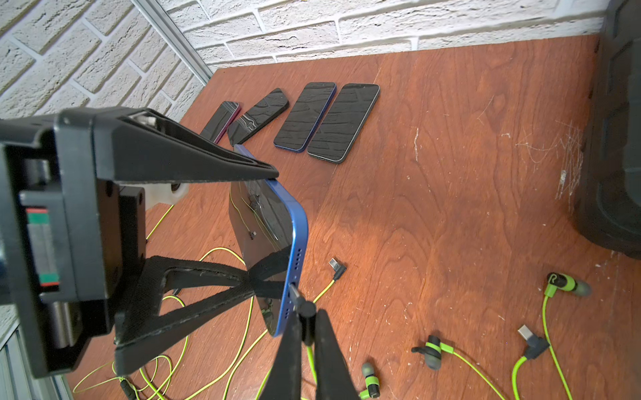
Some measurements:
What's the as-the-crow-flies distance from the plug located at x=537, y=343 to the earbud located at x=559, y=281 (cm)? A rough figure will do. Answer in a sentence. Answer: A string stretched from the plug located at x=537, y=343 to the earbud located at x=559, y=281 would measure 5 cm.
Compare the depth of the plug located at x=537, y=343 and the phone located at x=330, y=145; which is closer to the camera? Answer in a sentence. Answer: Comparing how far the plug located at x=537, y=343 and the phone located at x=330, y=145 are from the camera, the nearer is the plug.
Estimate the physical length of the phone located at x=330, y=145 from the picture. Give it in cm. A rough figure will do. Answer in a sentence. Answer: At full length, the phone located at x=330, y=145 measures close to 15 cm.
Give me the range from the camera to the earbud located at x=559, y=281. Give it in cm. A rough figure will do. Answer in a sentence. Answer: Relative to the camera, the earbud located at x=559, y=281 sits at a depth of 18 cm.
